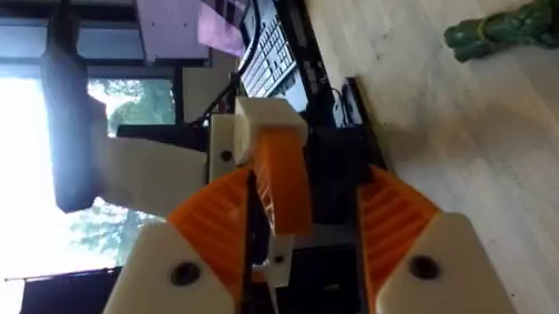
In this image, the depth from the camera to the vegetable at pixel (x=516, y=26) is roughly 23.5cm.
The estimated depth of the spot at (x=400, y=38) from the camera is 42.0cm.
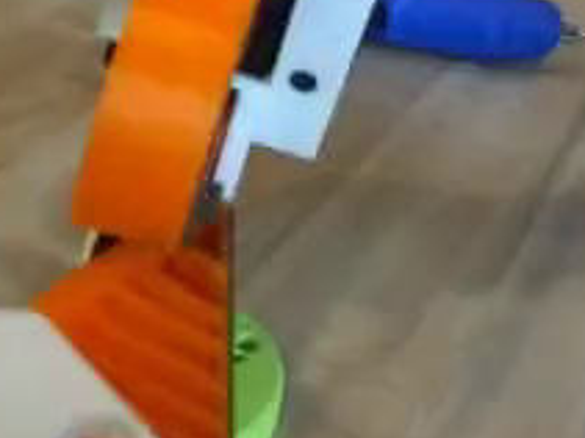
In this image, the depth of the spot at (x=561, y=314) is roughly 45.6cm.
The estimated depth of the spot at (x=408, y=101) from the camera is 59.0cm.
